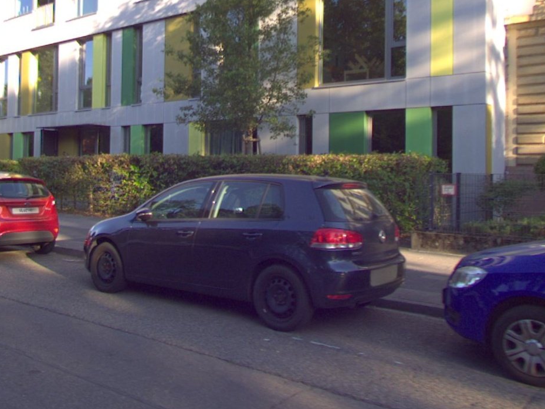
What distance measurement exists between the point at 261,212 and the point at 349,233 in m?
0.90

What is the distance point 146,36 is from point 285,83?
8.64 metres

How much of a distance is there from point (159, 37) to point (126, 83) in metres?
2.30

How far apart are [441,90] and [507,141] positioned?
235 cm

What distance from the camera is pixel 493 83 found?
1496cm

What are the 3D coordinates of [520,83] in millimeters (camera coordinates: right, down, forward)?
(6311, -3070, 15690)

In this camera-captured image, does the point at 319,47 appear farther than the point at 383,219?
Yes

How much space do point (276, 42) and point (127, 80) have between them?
7.79 m

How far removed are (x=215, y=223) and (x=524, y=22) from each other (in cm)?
1259

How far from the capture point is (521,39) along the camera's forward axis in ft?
51.2

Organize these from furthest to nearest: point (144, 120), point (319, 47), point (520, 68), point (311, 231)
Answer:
point (144, 120) → point (520, 68) → point (319, 47) → point (311, 231)

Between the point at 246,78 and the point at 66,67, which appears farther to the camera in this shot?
the point at 66,67

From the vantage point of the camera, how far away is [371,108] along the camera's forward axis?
16183 mm

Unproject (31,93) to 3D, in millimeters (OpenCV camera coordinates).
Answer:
(-11183, -5005, 25800)

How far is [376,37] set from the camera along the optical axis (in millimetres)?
19328

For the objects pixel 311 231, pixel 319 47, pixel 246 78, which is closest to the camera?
pixel 311 231

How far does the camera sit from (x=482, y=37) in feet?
47.6

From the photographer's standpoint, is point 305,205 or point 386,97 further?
point 386,97

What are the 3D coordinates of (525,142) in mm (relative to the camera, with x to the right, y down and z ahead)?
(6412, -1566, 15748)

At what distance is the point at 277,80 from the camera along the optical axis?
618 inches

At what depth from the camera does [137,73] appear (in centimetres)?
2174

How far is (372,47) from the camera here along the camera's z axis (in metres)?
19.6

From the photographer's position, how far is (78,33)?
23.1 meters
